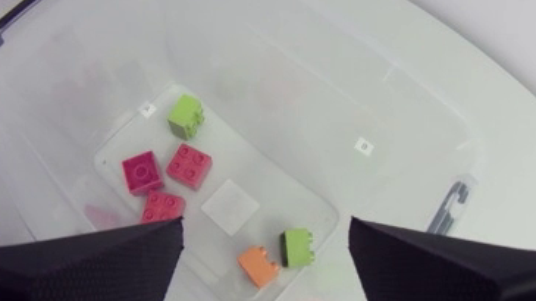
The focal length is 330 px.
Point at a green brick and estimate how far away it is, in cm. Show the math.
Pixel: (187, 118)
Endpoints: (176, 134), (197, 100)
Apparent size = sqrt((197 - 176)**2 + (134 - 100)**2) = 40 px
Real size ~ 3.8 cm
Depth = focal length * real size / apparent size = 330 * 3.8 / 40 = 31.4 cm
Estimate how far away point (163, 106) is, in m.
0.34
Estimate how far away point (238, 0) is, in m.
0.21
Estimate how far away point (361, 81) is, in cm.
18.5
